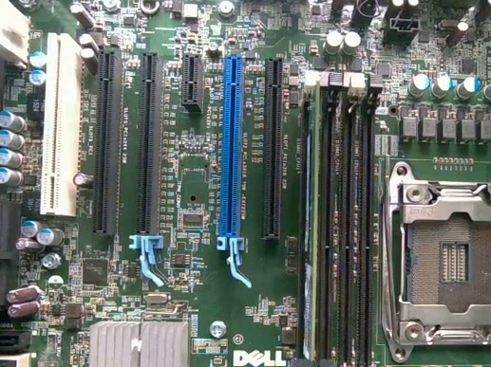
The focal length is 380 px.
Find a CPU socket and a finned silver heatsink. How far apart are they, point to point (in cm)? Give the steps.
CPU socket: pixel (454, 255), depth ≈ 19.4 cm
Finned silver heatsink: pixel (114, 340), depth ≈ 17.8 cm
Offset across the image ≈ 17.4 cm
Depth offset = 19.4 - 17.8 = 1.6 cm
Distance = sqrt(offset across the image^2 + depth offset^2) = sqrt(17.4^2 + 1.6^2) = 17.5 cm
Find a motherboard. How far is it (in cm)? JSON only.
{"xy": [257, 198], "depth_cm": 19.2}
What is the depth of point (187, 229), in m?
0.190
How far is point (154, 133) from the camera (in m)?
0.186
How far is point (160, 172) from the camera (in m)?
0.190
